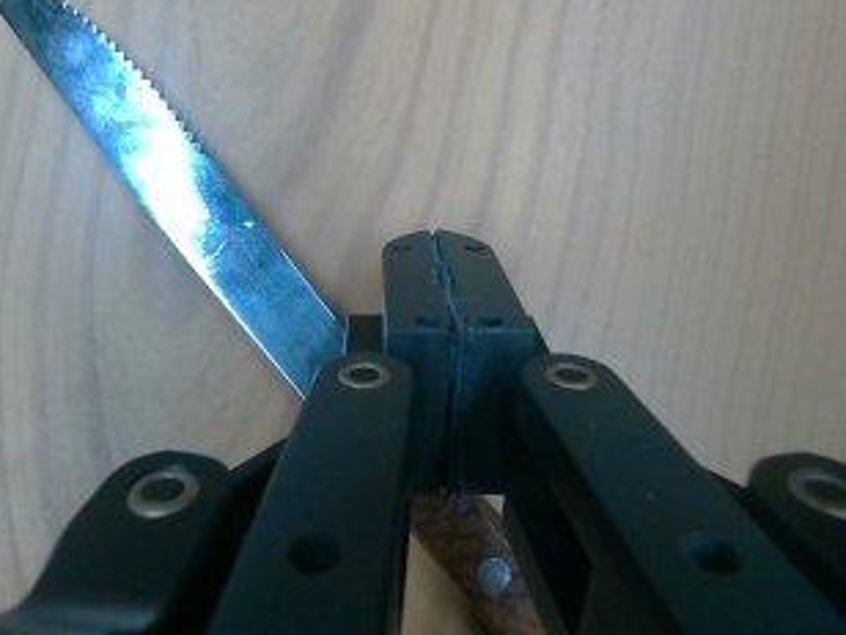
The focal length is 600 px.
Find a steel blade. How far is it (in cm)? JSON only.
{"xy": [193, 204], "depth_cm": 11.2}
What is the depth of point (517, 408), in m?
0.076
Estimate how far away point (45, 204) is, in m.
0.112
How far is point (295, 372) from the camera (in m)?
0.111
